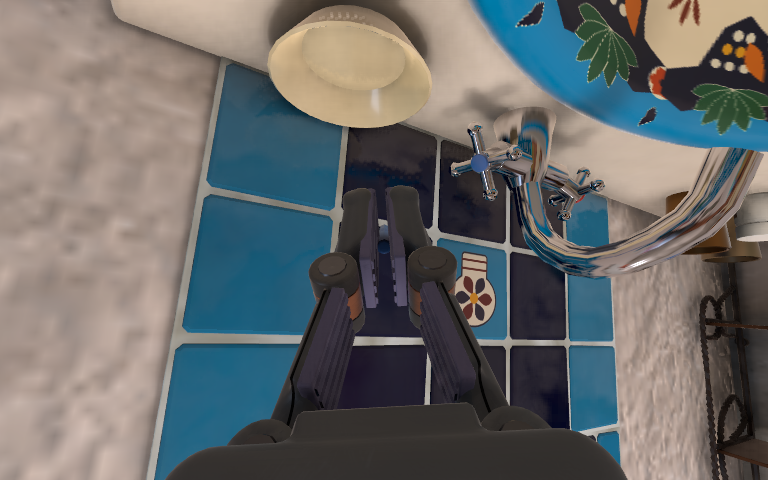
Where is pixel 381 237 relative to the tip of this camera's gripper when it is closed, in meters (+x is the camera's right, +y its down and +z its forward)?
(-0.001, 0.002, 0.007)

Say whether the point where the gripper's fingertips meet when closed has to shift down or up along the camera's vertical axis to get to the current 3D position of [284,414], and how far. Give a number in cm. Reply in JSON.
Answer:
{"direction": "down", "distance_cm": 4.3}

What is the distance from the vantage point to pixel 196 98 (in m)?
0.247

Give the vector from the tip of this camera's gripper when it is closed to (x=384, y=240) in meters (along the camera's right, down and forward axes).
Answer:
(0.001, 0.004, -0.004)

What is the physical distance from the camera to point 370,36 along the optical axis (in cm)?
22.0

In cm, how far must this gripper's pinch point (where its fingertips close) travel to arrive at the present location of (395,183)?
18.4

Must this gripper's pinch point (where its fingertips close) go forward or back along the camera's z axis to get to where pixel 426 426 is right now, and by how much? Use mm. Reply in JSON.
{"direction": "back", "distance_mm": 79}

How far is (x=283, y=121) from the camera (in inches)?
10.60

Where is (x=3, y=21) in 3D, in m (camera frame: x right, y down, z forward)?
(-0.226, -0.130, 0.201)

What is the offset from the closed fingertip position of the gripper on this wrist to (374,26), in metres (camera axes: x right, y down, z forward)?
(-0.005, -0.113, 0.049)

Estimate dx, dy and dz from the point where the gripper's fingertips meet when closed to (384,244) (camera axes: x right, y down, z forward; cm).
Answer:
(0.1, 0.5, -0.4)

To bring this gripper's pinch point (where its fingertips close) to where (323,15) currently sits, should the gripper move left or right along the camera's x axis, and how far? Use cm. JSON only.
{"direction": "left", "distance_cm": 3.4}

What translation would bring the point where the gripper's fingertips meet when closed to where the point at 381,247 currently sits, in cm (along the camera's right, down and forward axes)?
(-0.1, 0.6, -0.4)

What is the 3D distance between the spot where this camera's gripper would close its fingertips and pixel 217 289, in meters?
0.152

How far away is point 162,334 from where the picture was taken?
0.720ft

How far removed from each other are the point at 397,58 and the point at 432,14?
4.0 centimetres

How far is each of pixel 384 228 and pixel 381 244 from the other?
5.9cm

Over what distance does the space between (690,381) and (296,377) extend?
727mm

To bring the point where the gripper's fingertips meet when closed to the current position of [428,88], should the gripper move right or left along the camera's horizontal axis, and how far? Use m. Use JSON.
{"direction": "right", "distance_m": 0.031}

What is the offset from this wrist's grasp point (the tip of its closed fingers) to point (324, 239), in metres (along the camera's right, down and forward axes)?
(-0.047, 0.003, 0.137)
